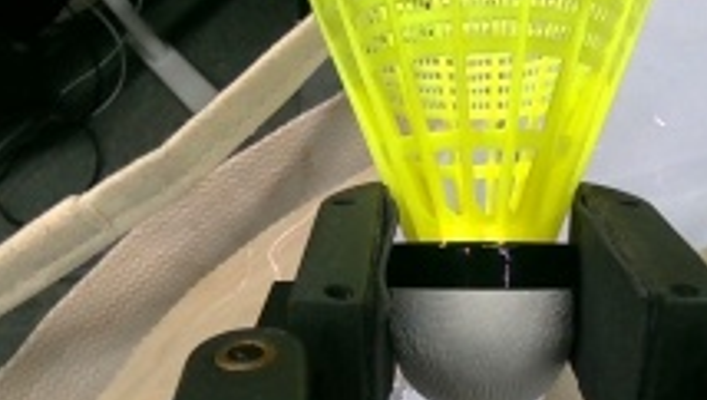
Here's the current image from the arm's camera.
Q: What is the true 3D distance from pixel (133, 117) to pixel (325, 157)?
A: 152.3 cm.
Q: depth from camera for pixel (279, 90)
A: 15.5 cm.
Q: What distance separates pixel (325, 157) from the camera?
A: 20.5 cm.
Q: What is the distance between the camera and pixel (133, 117)?
A: 164.5 cm.
